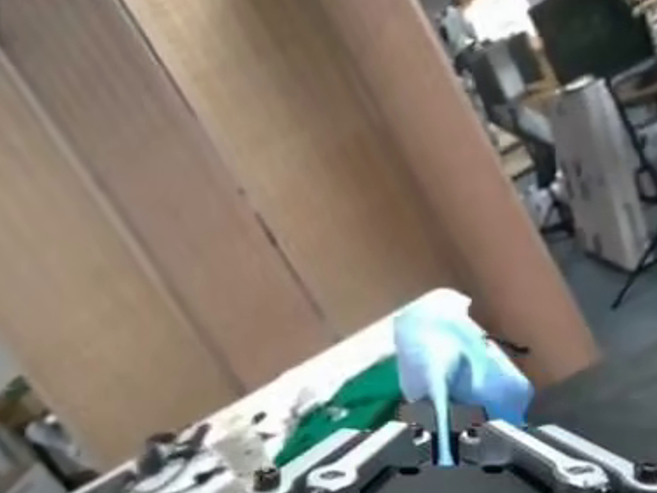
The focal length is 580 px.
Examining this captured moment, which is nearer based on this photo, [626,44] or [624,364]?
[624,364]

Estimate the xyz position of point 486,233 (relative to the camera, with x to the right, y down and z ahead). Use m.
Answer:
(0.470, -0.039, 1.657)

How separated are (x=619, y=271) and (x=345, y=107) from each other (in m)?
1.613

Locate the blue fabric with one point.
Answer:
(448, 364)

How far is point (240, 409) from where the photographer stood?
47.54 inches

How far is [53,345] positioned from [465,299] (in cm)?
140.2

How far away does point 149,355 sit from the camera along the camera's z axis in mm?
2027

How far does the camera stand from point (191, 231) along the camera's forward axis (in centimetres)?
187.2

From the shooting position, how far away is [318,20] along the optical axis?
68.89 inches

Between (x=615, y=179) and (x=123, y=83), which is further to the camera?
(x=615, y=179)

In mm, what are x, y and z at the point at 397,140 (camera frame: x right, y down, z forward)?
(223, -333, 1824)

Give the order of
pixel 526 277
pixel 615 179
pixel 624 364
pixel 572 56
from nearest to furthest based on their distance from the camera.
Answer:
pixel 624 364, pixel 526 277, pixel 572 56, pixel 615 179

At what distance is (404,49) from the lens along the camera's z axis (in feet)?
4.797

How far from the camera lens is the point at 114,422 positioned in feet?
6.546

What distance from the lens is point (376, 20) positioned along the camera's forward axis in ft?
4.909

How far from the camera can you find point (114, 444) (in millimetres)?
1994

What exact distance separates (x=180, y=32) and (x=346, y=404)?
122.5 cm

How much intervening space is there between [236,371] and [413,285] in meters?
0.709
